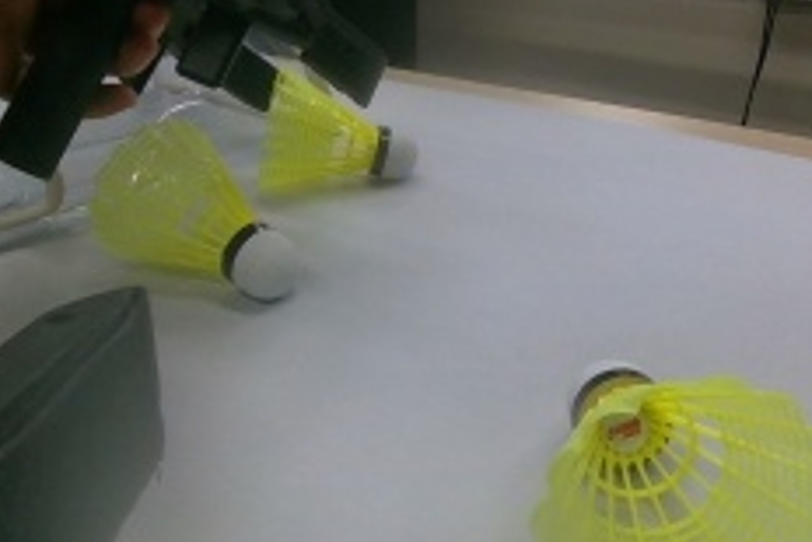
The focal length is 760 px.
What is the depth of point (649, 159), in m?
0.422
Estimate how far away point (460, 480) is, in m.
0.206
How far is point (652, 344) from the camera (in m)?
0.261
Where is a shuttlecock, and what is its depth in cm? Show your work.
Location: (176, 222)
Opposite edges: (98, 172), (265, 224)
Apparent size = sqrt((265 - 98)^2 + (224 - 172)^2) = 175 px
Actual size ≈ 6.6 cm
Depth = focal length * actual size / apparent size = 760 * 6.6 / 175 = 28.7 cm
